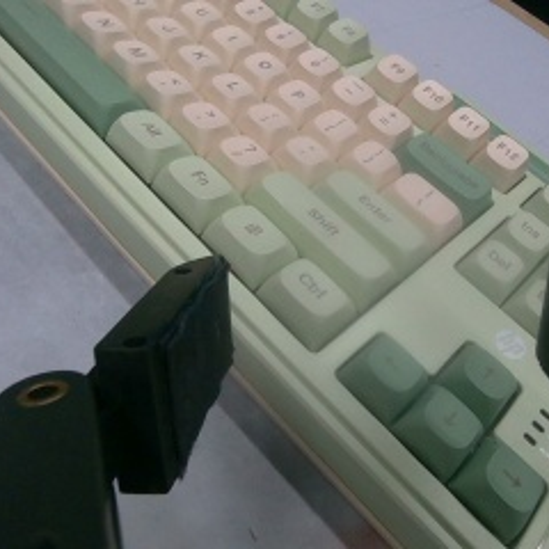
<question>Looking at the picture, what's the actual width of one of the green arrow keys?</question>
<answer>0.7 inches</answer>
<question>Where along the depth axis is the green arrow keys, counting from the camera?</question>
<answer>4.8 inches</answer>
